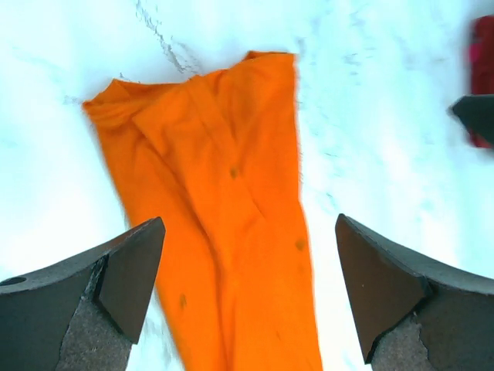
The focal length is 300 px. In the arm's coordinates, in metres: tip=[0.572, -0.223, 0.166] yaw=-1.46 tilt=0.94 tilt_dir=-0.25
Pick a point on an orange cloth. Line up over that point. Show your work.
Orange cloth: pixel (201, 154)
Going straight down, the gripper lands at: (181, 204)
Error right in the image ≈ 0.016 m
Error up in the image ≈ 0.045 m
Image right, in the arm's axes = (cos(yaw), sin(yaw)) = (cos(-1.46), sin(-1.46)) = (0.111, -0.994)
Image up, in the arm's axes = (-sin(yaw), cos(yaw)) = (0.994, 0.111)
Move = error right * image right + error up * image up = 0.016 * (0.111, -0.994) + 0.045 * (0.994, 0.111) = (0.047, -0.011) m
New position = tip + move = (0.572, -0.223) + (0.047, -0.011) = (0.619, -0.234) m
Distance to move = sqrt(0.047^2 + (-0.011)^2) = 0.048 m
Lined up to begin with (within 0.02 m)? 0.048 >= 0.02, so no
